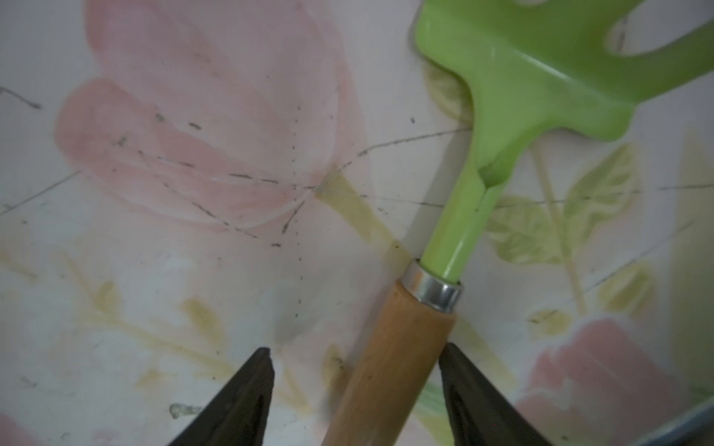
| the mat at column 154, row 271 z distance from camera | 10cm. |
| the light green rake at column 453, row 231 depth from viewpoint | 8cm. |
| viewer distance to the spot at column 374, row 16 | 8cm. |
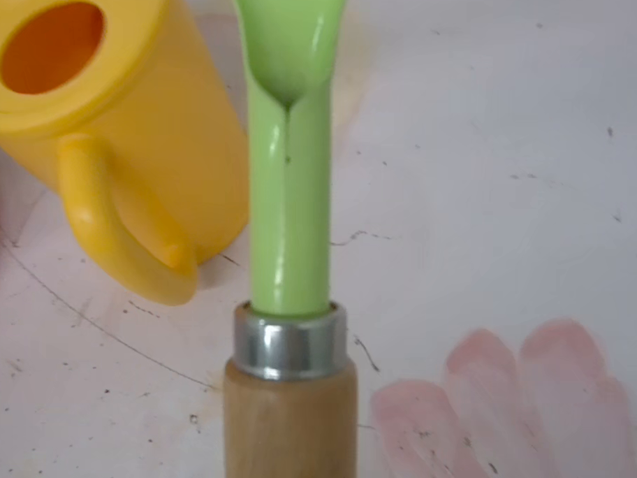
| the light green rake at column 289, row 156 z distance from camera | 7cm. |
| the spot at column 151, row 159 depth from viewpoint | 18cm. |
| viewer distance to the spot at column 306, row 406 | 7cm. |
